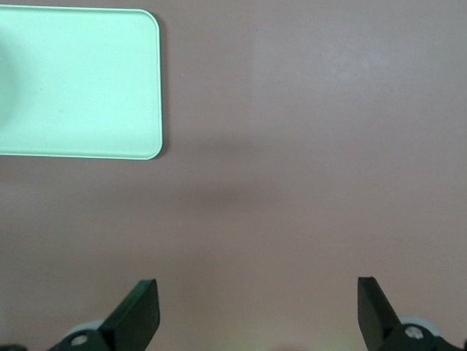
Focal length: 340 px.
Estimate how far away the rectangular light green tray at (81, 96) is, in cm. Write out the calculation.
Actual size ≈ 26.6 cm
Opposite edges: (80, 8), (80, 156)
Apparent size = 156 - 8 = 148 px
Depth = focal length · actual size / apparent size = 340 · 26.6 / 148 = 61.1 cm
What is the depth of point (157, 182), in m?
0.651
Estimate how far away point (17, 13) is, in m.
0.594
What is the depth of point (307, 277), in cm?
68.2
